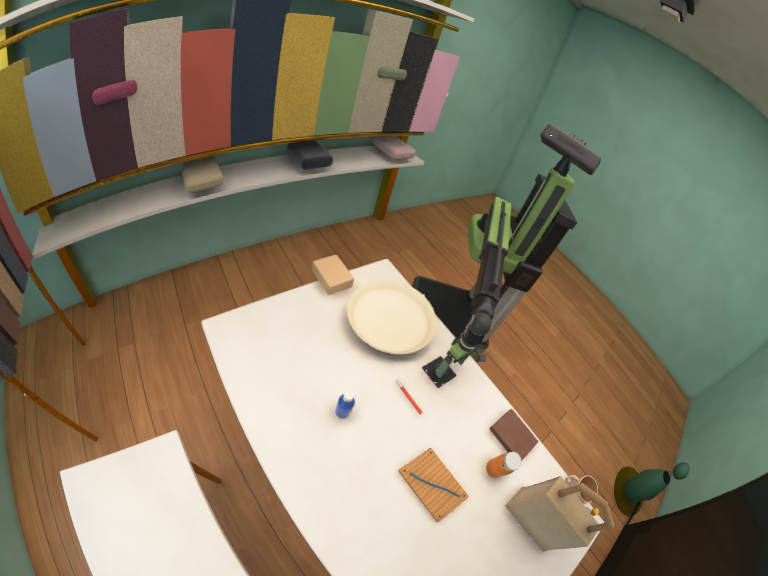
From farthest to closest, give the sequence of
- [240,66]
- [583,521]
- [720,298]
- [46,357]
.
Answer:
1. [720,298]
2. [46,357]
3. [240,66]
4. [583,521]

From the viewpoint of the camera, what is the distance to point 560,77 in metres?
2.732

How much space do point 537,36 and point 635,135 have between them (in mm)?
1453

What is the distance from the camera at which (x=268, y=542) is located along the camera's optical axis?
1136mm

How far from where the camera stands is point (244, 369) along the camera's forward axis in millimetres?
991

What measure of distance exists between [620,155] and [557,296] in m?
1.751

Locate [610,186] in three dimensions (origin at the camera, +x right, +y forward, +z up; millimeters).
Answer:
(2527, 2787, 1133)

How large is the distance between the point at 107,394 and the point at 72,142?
1.423 meters

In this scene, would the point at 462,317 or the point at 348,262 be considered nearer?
the point at 462,317

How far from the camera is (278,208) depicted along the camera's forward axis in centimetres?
232.4

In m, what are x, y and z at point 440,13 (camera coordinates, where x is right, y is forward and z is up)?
(0.394, 1.606, 1.915)

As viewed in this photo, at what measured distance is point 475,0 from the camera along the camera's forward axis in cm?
169.5

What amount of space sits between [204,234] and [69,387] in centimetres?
148.1

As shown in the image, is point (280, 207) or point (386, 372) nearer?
point (386, 372)

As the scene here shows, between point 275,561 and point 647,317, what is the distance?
4.117 m

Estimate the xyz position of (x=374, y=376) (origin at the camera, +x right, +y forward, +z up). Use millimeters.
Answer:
(-34, 1101, -315)

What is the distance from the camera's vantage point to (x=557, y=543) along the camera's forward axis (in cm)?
68.1

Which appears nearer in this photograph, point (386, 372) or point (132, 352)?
point (386, 372)

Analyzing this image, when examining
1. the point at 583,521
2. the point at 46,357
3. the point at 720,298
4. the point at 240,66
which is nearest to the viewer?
the point at 583,521

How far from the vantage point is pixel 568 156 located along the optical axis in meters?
1.009

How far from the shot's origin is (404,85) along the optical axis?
1.714 m

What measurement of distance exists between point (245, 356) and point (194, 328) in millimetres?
1092

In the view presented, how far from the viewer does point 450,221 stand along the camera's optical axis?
332.6 cm
